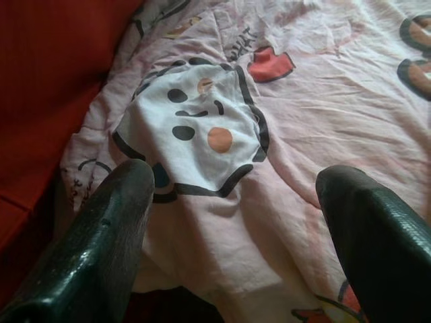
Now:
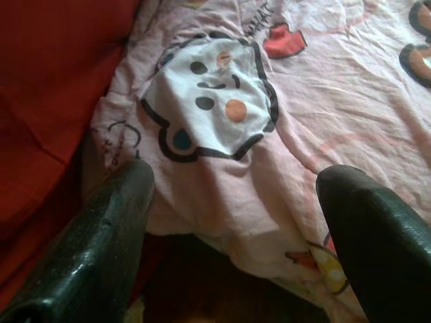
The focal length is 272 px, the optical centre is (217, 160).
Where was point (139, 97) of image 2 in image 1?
[112, 130]
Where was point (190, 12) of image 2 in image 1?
[170, 42]
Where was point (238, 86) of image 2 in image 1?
[221, 112]
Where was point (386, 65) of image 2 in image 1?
[385, 82]
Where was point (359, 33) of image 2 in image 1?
[350, 52]
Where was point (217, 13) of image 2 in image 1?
[196, 40]
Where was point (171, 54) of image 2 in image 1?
[148, 83]
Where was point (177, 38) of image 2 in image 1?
[155, 67]
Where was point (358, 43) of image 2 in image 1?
[350, 62]
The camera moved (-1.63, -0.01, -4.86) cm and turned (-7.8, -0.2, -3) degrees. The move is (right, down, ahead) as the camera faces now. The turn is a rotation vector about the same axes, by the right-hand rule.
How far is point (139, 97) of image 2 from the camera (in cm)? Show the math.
Match in image 1: (112, 130)
Lens distortion: small
With the camera's turn undone = (112, 130) rotated by (7.8, 0.2, 3) degrees = (113, 86)
Shift in x = 113 − 139 = -26 px
Pixels from centre = 113 − 217 = -104 px
Depth = (focal length × move right − pixels from centre × move ahead) / shift = (272 × (-1.63) − (-104) × (-4.86)) / (-26) = (-443.36 − 505.44) / (-26) = -948.8 / (-26) = 36.5 cm
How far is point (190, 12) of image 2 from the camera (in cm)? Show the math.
Match in image 1: (170, 42)
Lens distortion: small
With the camera's turn undone = (170, 42) rotated by (7.8, 0.2, 3) degrees = (175, -7)
Shift in y = -7 − 12 = -19 px
Pixels from centre = -7 − 160 = -167 px
Depth = (focal length × move down − pixels from centre × move ahead) / shift = (272 × (-0.01) − (-167) × (-4.86)) / (-19) = (-2.72 − 811.62) / (-19) = -814.34 / (-19) = 42.9 cm
